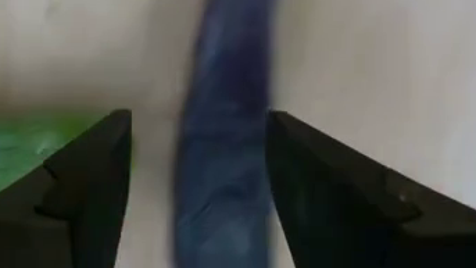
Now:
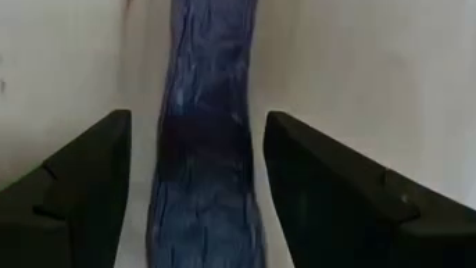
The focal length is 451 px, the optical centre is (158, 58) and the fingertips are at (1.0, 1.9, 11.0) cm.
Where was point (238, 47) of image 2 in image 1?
[261, 8]
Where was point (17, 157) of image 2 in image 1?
[56, 79]
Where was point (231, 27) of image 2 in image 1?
out of view
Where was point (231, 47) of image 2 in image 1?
[255, 7]
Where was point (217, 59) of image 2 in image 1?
[243, 16]
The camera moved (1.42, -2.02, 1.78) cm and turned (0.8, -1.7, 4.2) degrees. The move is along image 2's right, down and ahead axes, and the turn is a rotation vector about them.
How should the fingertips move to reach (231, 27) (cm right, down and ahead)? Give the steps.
Match in image 1: out of view, so can't triangulate
Depth by eye ≈ 11.2 cm
Right of the camera = (x − centre x) × depth / focal length = (231 − 158) × 11.2 / 451 = 1.8 cm
Down from the camera = (y − centre y) × depth / focal length = (27 − 58) × 11.2 / 451 = -0.8 cm
From the fingertips = (right, down, depth) − fingertips = (1.8, -0.8, 11.2) − (1.0, 1.9, 11.0) = (0.8, -2.7, 0.2) cm
Between the fingers? no
